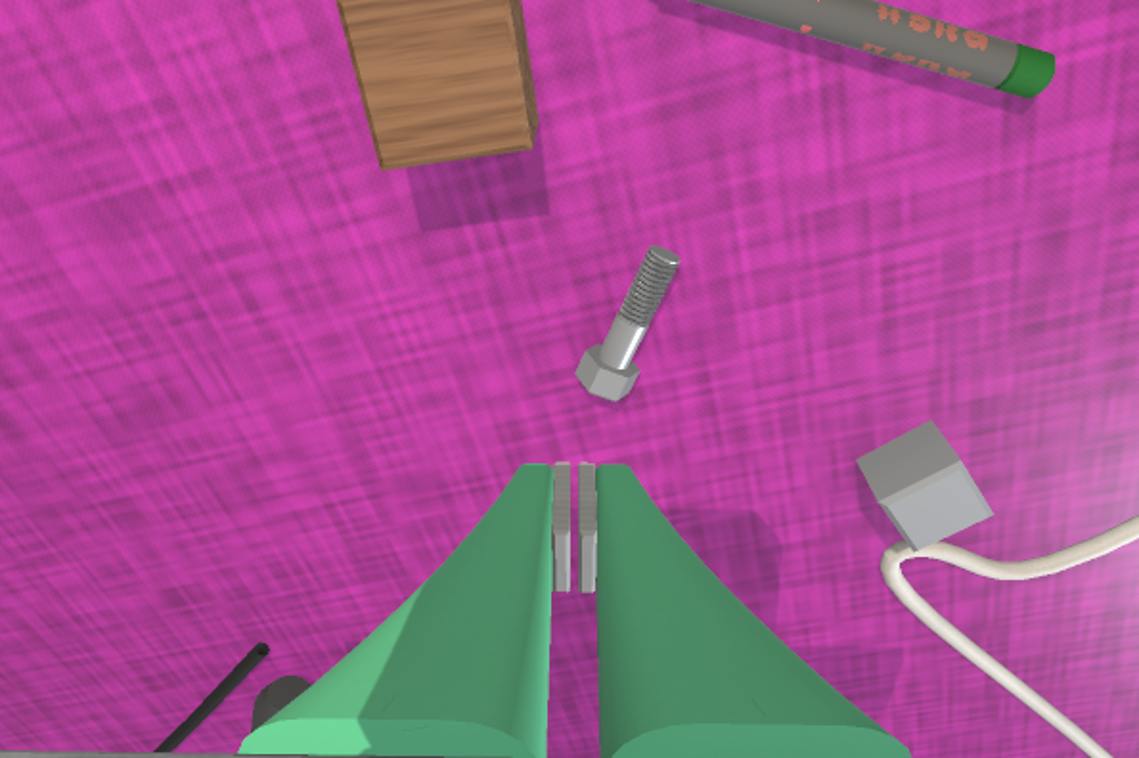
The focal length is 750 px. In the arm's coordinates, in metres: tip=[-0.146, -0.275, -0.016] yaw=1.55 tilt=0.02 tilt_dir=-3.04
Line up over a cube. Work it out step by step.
Cube: at (443, 66)
Going straight down, the gripper lands at: (576, 283)
Gap right in the image ≈ -0.023 m
Gap up in the image ≈ 0.051 m
Image right, in the arm's axes = (cos(yaw), sin(yaw)) = (cos(1.55), sin(1.55)) = (0.021, 1.000)
Image up, in the arm's axes = (-sin(yaw), cos(yaw)) = (-1.000, 0.021)
Move = gap right · image right + gap up · image up = -0.023 · (0.021, 1.000) + 0.051 · (-1.000, 0.021) = (-0.051, -0.022) m
Target = tip + move = (-0.146, -0.275) + (-0.051, -0.022) = (-0.197, -0.297) m
Length of the move = √((-0.051)² + (-0.022)²) = 0.056 m
Lined up already (within 0.02 m)? 0.056 ≥ 0.02, so no
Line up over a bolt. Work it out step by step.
Bolt: at (626, 330)
Going straight down, the gripper lands at: (576, 283)
Gap right in the image ≈ 0.011 m
Gap up in the image ≈ -0.007 m
Image right, in the arm's axes = (cos(yaw), sin(yaw)) = (cos(1.55), sin(1.55)) = (0.021, 1.000)
Image up, in the arm's axes = (-sin(yaw), cos(yaw)) = (-1.000, 0.021)
Move = gap right · image right + gap up · image up = 0.011 · (0.021, 1.000) + (-0.007) · (-1.000, 0.021) = (0.007, 0.011) m
Target = tip + move = (-0.146, -0.275) + (0.007, 0.011) = (-0.139, -0.264) m
Length of the move = √(0.007² + 0.011²) = 0.013 m
Lined up already (within 0.02 m)? 0.013 < 0.02, so yes
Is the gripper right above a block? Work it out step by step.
Block: at (923, 487)
Going straight down, the gripper lands at: (576, 283)
Gap right in the image ≈ 0.084 m
Gap up in the image ≈ -0.043 m
Image right, in the arm's axes = (cos(yaw), sin(yaw)) = (cos(1.55), sin(1.55)) = (0.021, 1.000)
Image up, in the arm's axes = (-sin(yaw), cos(yaw)) = (-1.000, 0.021)
Move = gap right · image right + gap up · image up = 0.084 · (0.021, 1.000) + (-0.043) · (-1.000, 0.021) = (0.045, 0.083) m
Target = tip + move = (-0.146, -0.275) + (0.045, 0.083) = (-0.101, -0.192) m
Length of the move = √(0.045² + 0.083²) = 0.094 m
Lined up (within 0.02 m)? 0.094 ≥ 0.02, so no
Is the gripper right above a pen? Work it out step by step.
Pen: at (858, 23)
Going straight down, the gripper lands at: (576, 283)
Gap right in the image ≈ 0.052 m
Gap up in the image ≈ 0.055 m
Image right, in the arm's axes = (cos(yaw), sin(yaw)) = (cos(1.55), sin(1.55)) = (0.021, 1.000)
Image up, in the arm's axes = (-sin(yaw), cos(yaw)) = (-1.000, 0.021)
Move = gap right · image right + gap up · image up = 0.052 · (0.021, 1.000) + 0.055 · (-1.000, 0.021) = (-0.054, 0.053) m
Target = tip + move = (-0.146, -0.275) + (-0.054, 0.053) = (-0.200, -0.222) m
Length of the move = √((-0.054)² + 0.053²) = 0.076 m
Lined up (within 0.02 m)? 0.076 ≥ 0.02, so no
